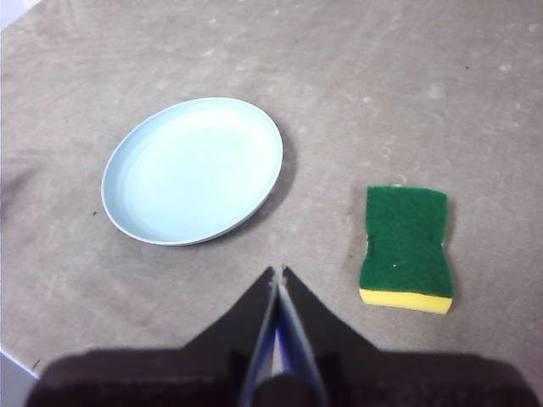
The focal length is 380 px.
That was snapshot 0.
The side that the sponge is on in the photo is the right.
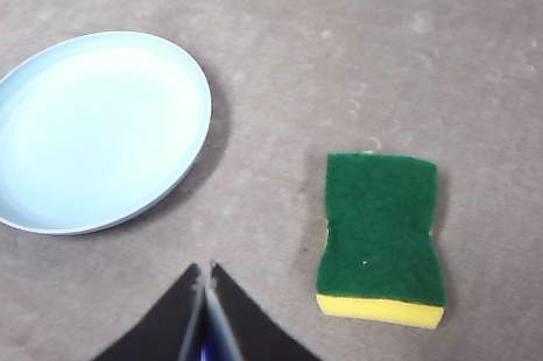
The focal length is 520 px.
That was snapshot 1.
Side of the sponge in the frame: right.
